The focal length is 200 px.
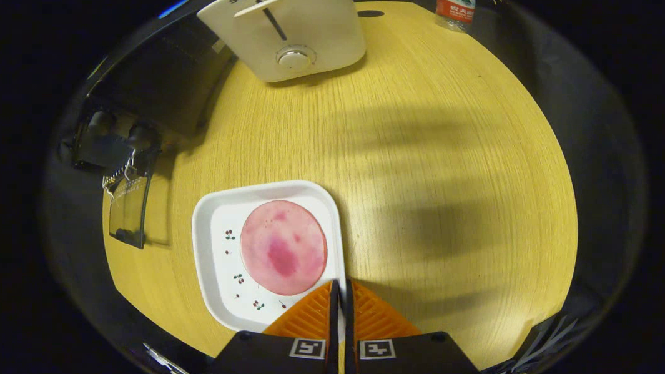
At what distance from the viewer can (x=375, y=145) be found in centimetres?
15.0

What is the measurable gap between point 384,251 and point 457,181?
3.14 inches

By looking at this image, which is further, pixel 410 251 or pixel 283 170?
pixel 283 170

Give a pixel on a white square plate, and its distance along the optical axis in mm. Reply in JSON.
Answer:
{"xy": [209, 258], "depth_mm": 162}

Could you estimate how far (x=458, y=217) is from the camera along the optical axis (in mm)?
122

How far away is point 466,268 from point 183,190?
30.5 cm

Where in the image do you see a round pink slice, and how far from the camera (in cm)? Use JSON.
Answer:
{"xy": [283, 248], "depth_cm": 14.5}

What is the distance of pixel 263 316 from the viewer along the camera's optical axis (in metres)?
0.137

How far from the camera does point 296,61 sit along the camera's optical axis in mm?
154

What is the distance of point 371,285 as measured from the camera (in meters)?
0.126

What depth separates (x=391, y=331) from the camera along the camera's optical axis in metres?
0.069

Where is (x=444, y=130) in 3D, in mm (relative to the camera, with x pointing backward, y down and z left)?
(-140, -55, -89)

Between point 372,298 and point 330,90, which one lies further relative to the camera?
point 330,90

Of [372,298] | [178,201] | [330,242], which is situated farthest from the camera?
[178,201]

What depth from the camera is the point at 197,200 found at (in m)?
0.190

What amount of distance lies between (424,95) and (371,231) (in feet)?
0.485

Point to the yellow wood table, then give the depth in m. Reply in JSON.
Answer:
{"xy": [442, 160], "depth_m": 0.133}

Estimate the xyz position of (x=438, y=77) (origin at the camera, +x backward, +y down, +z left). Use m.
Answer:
(-0.159, -0.137, -0.107)

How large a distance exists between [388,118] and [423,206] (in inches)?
3.37

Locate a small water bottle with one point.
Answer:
(454,1)

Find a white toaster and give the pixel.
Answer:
(286, 24)

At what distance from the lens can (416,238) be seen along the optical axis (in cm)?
12.7
